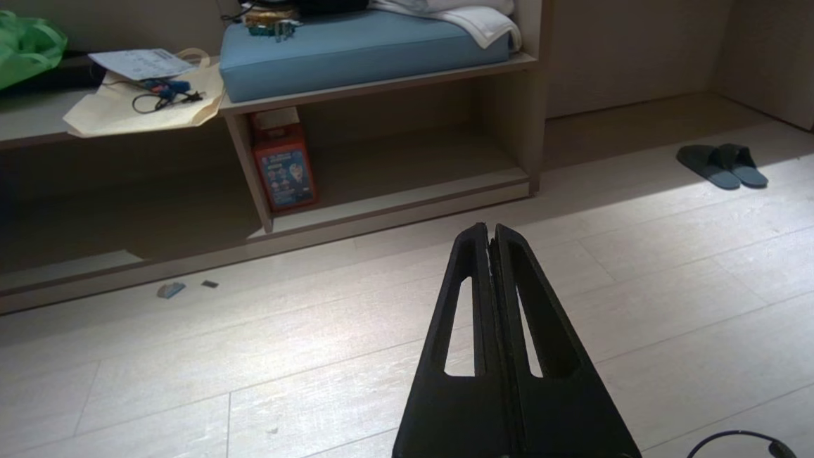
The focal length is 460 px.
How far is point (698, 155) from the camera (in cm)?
156.7
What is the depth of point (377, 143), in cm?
164.0
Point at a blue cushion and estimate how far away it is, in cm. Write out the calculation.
Position in the image: (365, 46)
Opposite edges: (220, 65), (464, 30)
Apparent size = sqrt((464 - 220)**2 + (65 - 30)**2) = 246 px
True size ~ 58.0 cm
Distance from the camera = focal length * true size / apparent size = 460 * 58.0 / 246 = 108.5 cm
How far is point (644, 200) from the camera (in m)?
1.436
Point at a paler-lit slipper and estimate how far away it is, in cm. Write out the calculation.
Position in the image: (699, 157)
Opposite edges: (684, 146), (739, 181)
Apparent size = sqrt((739 - 684)**2 + (181 - 146)**2) = 65 px
True size ~ 22.7 cm
Distance from the camera = focal length * true size / apparent size = 460 * 22.7 / 65 = 160.6 cm
